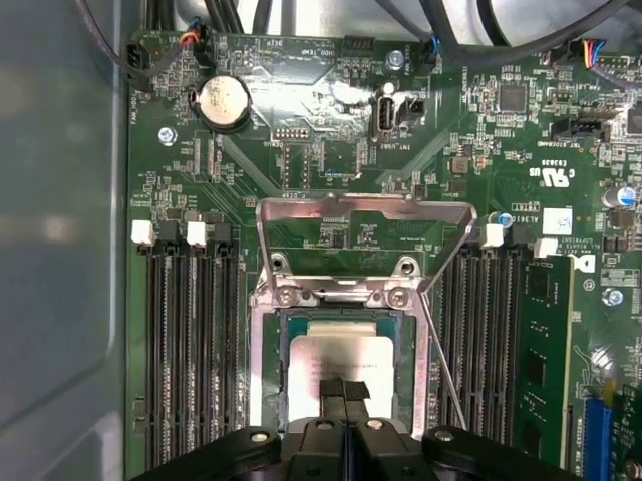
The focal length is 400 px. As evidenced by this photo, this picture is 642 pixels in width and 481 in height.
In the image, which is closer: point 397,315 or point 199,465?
point 199,465

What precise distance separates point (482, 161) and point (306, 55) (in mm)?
88

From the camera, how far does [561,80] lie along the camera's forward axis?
17.2 cm

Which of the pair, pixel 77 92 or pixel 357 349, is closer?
pixel 77 92

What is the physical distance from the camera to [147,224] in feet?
0.488

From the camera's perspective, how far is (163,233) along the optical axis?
0.149 meters

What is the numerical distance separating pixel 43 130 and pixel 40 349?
0.065 metres

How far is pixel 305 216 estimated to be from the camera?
0.548 feet

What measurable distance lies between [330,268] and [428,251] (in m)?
0.043

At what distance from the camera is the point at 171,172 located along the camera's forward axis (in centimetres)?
16.6

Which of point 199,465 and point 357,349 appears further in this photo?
point 357,349

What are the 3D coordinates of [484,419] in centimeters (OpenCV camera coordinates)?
(7.1, 7.6, 17.2)

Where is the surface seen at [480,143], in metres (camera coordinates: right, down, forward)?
(0.069, -0.044, 0.171)

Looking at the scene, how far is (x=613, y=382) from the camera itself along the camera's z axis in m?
0.166

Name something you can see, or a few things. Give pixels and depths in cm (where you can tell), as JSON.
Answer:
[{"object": "thin wire lever", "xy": [445, 368]}, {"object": "metal load plate", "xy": [367, 204], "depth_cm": 16.8}, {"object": "cpu", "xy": [347, 352], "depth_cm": 16.2}, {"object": "motherboard", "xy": [331, 129], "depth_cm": 16.8}]

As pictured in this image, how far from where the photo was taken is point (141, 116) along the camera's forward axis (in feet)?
0.538

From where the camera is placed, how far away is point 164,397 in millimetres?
167

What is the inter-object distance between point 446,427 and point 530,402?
69 millimetres
